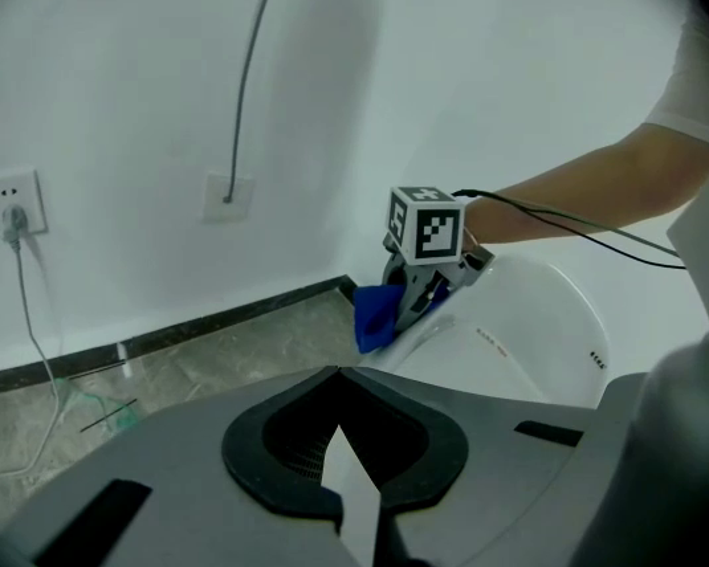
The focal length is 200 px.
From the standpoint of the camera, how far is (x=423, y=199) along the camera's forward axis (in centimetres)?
19.5

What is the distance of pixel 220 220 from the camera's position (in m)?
0.316

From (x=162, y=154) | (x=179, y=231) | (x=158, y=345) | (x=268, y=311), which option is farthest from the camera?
(x=268, y=311)

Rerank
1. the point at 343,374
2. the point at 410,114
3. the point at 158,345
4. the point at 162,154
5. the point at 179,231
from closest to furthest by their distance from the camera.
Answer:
the point at 343,374
the point at 162,154
the point at 179,231
the point at 158,345
the point at 410,114

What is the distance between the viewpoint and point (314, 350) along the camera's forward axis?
0.657m

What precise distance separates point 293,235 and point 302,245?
0.063 meters

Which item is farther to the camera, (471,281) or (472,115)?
(472,115)

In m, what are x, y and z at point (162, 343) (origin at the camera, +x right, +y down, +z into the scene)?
(-0.476, 0.163, 0.365)

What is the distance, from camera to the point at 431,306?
28.6cm

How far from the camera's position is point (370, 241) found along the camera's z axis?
0.834 metres

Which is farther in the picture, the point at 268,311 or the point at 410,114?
the point at 268,311

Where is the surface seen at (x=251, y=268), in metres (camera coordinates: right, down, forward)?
(-0.260, -0.037, 0.463)

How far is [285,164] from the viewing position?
337 millimetres

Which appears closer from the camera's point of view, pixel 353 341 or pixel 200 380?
pixel 200 380

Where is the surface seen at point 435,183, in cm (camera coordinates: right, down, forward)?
(29.3, -35.0, 64.3)

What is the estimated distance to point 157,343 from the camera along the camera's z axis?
351 mm

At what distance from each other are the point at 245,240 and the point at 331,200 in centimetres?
25.5

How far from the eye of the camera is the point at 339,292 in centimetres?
96.1

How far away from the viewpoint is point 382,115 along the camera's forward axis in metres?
0.413

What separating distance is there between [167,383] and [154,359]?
7.3 cm

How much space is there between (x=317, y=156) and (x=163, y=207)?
1.028 feet

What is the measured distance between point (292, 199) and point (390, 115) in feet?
1.151

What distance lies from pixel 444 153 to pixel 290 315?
0.805 m
